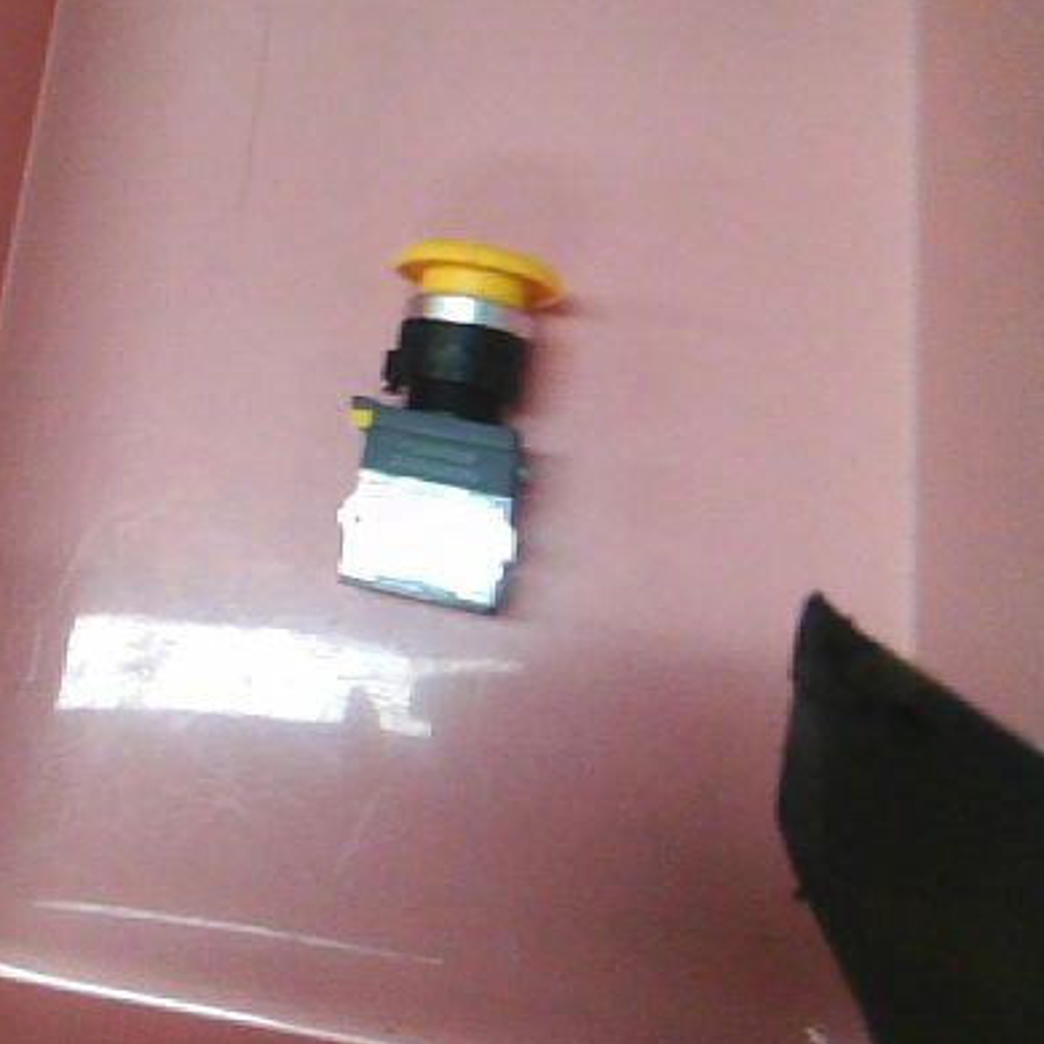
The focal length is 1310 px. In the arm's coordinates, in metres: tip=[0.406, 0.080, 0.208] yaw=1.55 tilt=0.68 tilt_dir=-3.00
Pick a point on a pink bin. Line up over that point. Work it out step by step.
Pink bin: at (143, 52)
Where the gripper would land: (472, 780)
Error right in the image ≈ -0.077 m
Error up in the image ≈ 0.184 m
Image right, in the arm's axes = (cos(yaw), sin(yaw)) = (cos(1.55), sin(1.55)) = (0.021, 1.000)
Image up, in the arm's axes = (-sin(yaw), cos(yaw)) = (-1.000, 0.021)
Move = error right × image right + error up × image up = -0.077 × (0.021, 1.000) + 0.184 × (-1.000, 0.021) = (-0.186, -0.073) m
Target = tip + move = (0.406, 0.080) + (-0.186, -0.073) = (0.220, 0.007) m
Length of the move = √((-0.186)² + (-0.073)²) = 0.200 m
Lined up before moving (within 0.02 m)? 0.200 ≥ 0.02, so no
